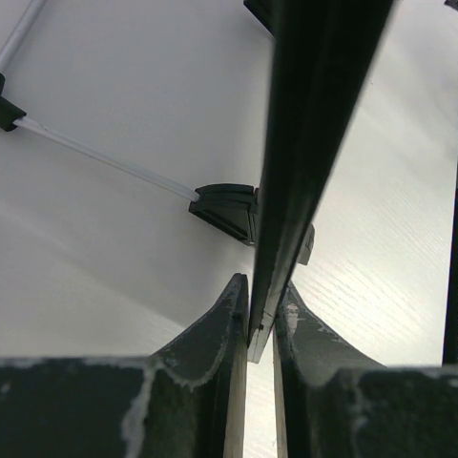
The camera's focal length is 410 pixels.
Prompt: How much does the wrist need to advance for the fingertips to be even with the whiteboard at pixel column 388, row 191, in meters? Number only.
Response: 0.155

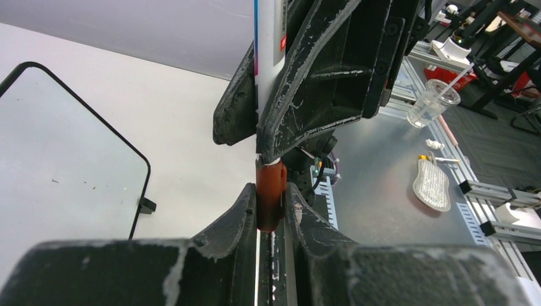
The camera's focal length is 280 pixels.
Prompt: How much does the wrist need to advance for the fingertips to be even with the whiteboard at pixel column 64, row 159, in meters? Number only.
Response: 0.106

